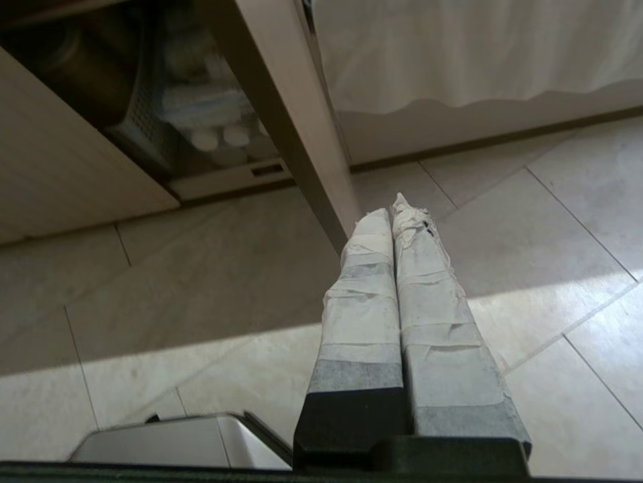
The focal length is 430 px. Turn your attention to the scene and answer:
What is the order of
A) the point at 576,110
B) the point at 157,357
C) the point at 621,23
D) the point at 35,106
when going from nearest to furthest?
1. the point at 621,23
2. the point at 35,106
3. the point at 576,110
4. the point at 157,357

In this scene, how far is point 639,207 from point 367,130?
0.604m

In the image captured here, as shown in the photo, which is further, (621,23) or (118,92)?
(118,92)

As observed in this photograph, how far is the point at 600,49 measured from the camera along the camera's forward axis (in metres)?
0.708

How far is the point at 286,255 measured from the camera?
1.023 meters

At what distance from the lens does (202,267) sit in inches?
42.08

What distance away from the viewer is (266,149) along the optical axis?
1003 millimetres

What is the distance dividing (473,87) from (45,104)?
2.445 ft

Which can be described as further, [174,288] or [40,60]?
[174,288]

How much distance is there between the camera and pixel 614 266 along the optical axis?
0.826 metres

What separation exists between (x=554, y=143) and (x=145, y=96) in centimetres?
93.2

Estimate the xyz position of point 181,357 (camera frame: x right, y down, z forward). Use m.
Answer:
(-0.309, 0.259, 0.985)

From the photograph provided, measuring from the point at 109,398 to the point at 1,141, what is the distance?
566mm

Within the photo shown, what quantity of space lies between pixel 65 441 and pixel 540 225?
3.716 ft

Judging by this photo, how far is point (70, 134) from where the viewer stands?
2.713 ft

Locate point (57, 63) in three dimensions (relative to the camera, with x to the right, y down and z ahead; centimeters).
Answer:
(-47.8, -32.4, 82.2)

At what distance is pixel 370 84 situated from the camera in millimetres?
763

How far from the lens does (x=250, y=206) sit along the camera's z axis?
1.108 metres

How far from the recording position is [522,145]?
0.977m

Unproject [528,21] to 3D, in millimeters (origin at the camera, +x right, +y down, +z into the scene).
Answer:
(331, -352, 660)

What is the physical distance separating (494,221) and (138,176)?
2.569 ft

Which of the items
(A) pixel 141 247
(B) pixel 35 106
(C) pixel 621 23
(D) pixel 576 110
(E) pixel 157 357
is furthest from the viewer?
(A) pixel 141 247

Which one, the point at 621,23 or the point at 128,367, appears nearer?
the point at 621,23
